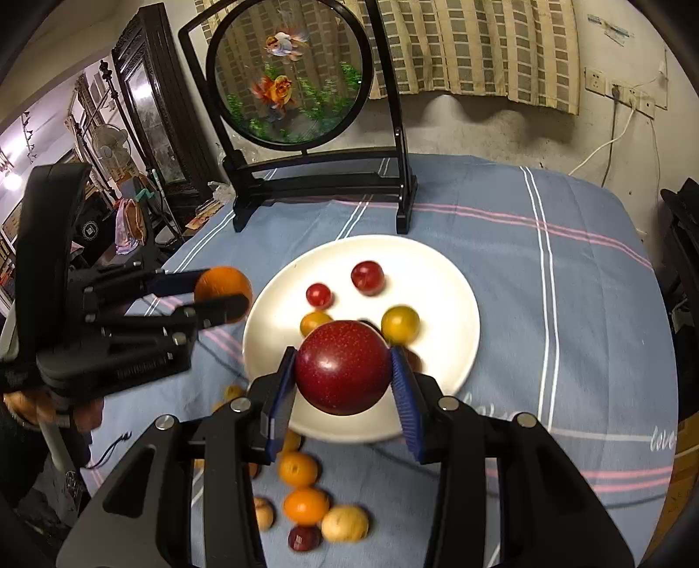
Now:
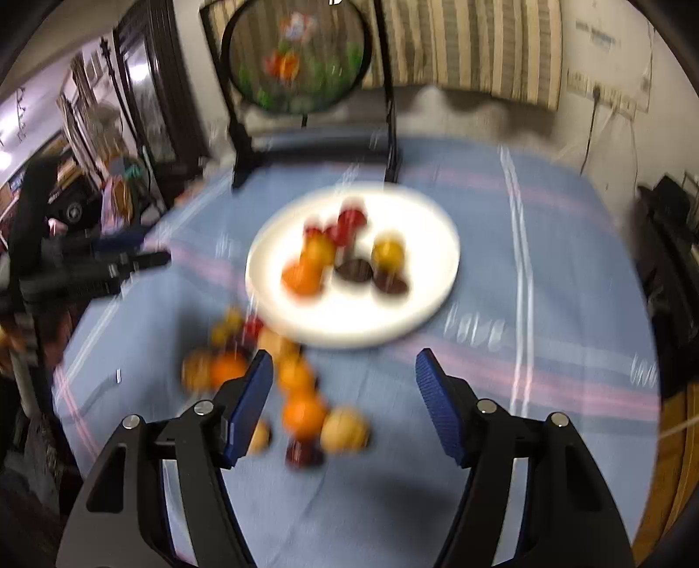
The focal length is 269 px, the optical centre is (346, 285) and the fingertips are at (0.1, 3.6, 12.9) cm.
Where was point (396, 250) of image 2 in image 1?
[409, 320]
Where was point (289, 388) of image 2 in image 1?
[289, 482]
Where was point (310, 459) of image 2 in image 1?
[312, 543]
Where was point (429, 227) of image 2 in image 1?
[446, 288]
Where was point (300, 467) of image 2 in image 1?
[301, 551]
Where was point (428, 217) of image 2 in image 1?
[444, 276]
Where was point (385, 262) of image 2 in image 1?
[396, 336]
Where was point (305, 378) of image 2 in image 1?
[305, 472]
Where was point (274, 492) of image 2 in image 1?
[280, 560]
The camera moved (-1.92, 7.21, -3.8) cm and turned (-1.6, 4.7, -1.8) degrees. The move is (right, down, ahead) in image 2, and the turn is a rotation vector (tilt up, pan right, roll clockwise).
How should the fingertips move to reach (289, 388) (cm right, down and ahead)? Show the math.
In image 1: (289, 482)
Lens distortion: too large to triangulate
Estimated depth: about 22.2 cm
Right of the camera: about -5.0 cm
Down from the camera: about 9.1 cm
From the fingertips = (right, down, depth) - fingertips = (-5.0, 9.1, 22.2) - (0.1, 3.6, 12.9) = (-5.1, 5.5, 9.3) cm
Would the fingertips close on that exact spot? no
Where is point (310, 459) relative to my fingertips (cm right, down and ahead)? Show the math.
In image 1: (312, 543)
Lens distortion: too large to triangulate
Estimated depth: about 18.5 cm
Right of the camera: about -2.9 cm
Down from the camera: about 14.2 cm
From the fingertips = (right, down, depth) - fingertips = (-2.9, 14.2, 18.5) - (0.1, 3.6, 12.9) = (-3.0, 10.6, 5.6) cm
Would the fingertips close on that exact spot? no
